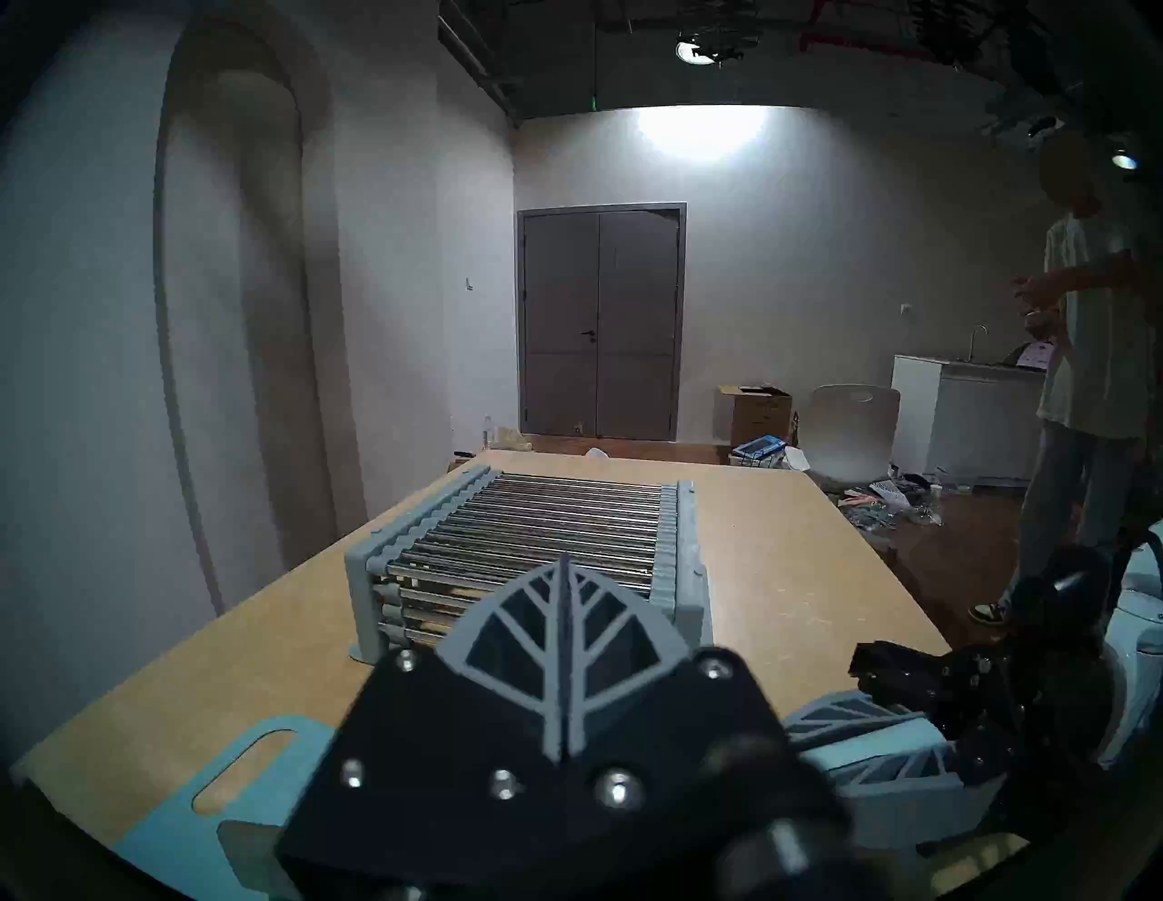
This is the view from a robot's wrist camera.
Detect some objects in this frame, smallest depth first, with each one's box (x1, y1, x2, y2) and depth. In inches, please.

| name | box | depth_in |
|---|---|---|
| metal roller rack | [345, 467, 710, 663] | 11.4 |
| white chair | [799, 384, 900, 485] | 68.2 |
| white cabinet | [892, 356, 1045, 485] | 109.0 |
| cardboard box | [719, 386, 792, 447] | 129.9 |
| gray double door | [520, 208, 681, 440] | 157.9 |

